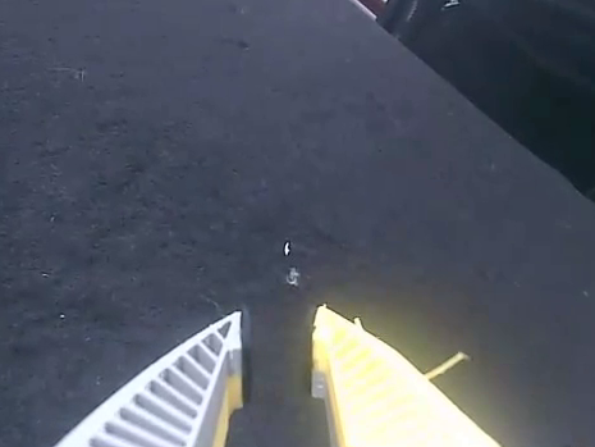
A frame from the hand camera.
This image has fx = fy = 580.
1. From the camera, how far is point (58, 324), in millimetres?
The camera is 214 millimetres from point (58, 324).
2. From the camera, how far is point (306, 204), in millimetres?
The camera is 308 millimetres from point (306, 204).
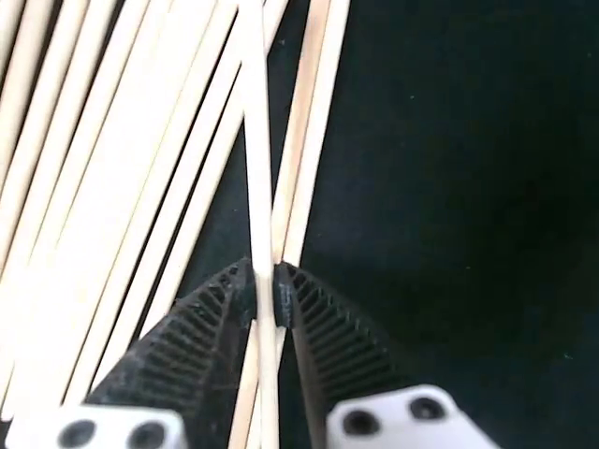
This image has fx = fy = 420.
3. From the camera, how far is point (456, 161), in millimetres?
The camera is 146 millimetres from point (456, 161).
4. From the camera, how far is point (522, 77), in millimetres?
The camera is 144 millimetres from point (522, 77).
